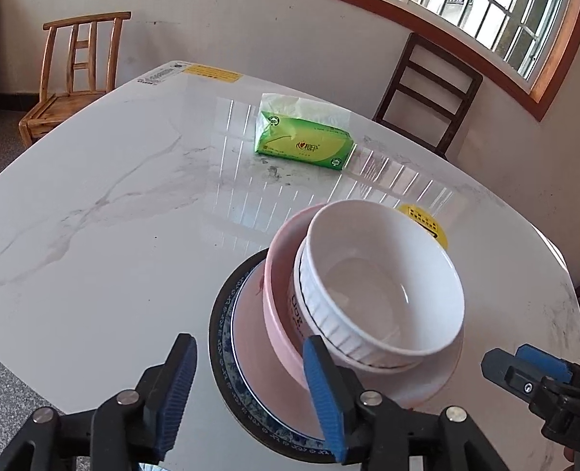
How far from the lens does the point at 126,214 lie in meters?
0.285

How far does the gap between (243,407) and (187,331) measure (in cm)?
8.6

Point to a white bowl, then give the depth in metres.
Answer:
(384, 286), 0.192 metres

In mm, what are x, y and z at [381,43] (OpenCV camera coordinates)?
(377, -740, 925)

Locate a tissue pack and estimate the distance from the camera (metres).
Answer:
(302, 144), 0.398 metres

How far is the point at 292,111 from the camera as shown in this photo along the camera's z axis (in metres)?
0.397

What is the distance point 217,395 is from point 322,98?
1183mm

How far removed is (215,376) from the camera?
0.608 ft

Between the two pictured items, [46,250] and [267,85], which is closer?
[46,250]

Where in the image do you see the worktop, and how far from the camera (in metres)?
(85, 267), 0.232 metres

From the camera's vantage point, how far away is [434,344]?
15.3 centimetres

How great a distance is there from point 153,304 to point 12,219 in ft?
0.719

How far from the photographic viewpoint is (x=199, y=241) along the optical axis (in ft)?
0.955

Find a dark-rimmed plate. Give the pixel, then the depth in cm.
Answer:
[225, 387], 18.1 cm

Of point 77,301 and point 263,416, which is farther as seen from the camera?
point 77,301

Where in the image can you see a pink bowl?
(278, 305)

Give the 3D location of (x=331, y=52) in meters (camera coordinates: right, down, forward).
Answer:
(0.186, -0.719, 0.994)

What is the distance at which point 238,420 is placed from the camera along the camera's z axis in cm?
17.0

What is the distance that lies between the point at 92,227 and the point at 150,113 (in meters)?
0.258

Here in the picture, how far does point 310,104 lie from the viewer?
40.3 centimetres

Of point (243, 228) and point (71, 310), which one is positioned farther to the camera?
point (243, 228)

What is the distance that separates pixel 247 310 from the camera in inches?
8.30
